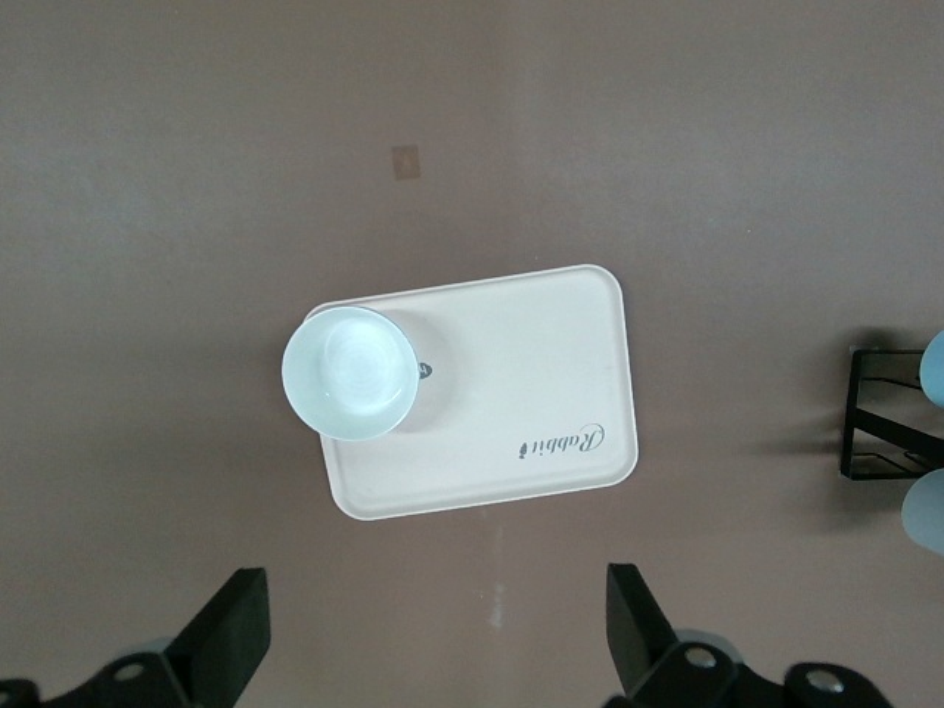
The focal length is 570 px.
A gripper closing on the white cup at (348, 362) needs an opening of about 11.9 centimeters.
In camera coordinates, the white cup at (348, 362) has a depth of 53.8 centimeters.
